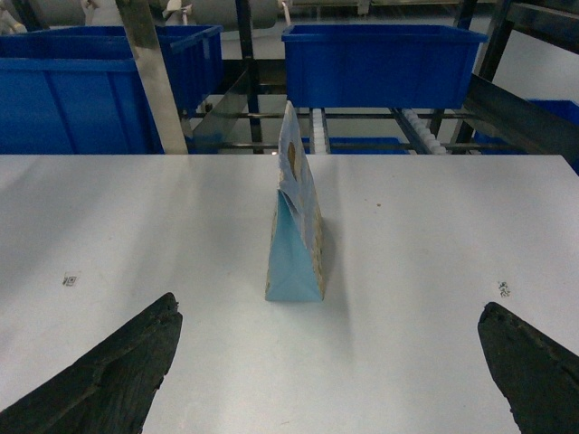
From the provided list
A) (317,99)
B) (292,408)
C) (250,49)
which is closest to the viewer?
(292,408)

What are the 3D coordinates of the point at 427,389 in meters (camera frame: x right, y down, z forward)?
(0.107, 0.134, 0.295)

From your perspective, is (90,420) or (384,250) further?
(384,250)

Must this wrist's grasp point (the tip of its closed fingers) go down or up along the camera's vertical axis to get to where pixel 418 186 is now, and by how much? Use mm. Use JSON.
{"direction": "up", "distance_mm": 75}

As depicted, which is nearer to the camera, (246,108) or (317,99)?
(317,99)

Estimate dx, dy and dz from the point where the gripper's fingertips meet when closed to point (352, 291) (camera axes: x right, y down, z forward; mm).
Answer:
(48, 44, 265)

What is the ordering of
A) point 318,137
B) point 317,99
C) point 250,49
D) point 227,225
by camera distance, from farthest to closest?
point 250,49 > point 317,99 > point 318,137 > point 227,225

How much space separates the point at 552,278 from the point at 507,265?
0.043 meters

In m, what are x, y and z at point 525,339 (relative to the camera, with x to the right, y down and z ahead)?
(0.052, 0.026, 0.082)

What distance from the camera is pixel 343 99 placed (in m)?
0.890

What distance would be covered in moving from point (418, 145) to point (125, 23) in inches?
23.07

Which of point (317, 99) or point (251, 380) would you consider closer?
point (251, 380)

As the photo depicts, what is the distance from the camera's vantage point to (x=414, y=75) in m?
0.850

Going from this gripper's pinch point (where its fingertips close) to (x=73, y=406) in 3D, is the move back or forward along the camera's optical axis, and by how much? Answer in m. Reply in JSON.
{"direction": "back", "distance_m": 0.039}

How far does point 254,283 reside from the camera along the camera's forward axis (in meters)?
0.377

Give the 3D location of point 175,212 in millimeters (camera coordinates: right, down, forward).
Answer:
(-155, -17, 464)

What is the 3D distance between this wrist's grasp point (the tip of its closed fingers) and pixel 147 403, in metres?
0.051

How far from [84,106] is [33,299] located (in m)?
0.344

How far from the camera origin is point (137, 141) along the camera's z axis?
60.8 cm

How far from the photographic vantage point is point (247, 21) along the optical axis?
1.025m

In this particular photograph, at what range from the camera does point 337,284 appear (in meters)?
0.373

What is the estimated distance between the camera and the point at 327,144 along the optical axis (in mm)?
735

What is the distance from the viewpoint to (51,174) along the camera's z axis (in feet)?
1.724

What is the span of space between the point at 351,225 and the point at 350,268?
67 mm

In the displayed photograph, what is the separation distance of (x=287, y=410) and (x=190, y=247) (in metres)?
0.215

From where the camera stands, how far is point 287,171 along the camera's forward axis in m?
0.272
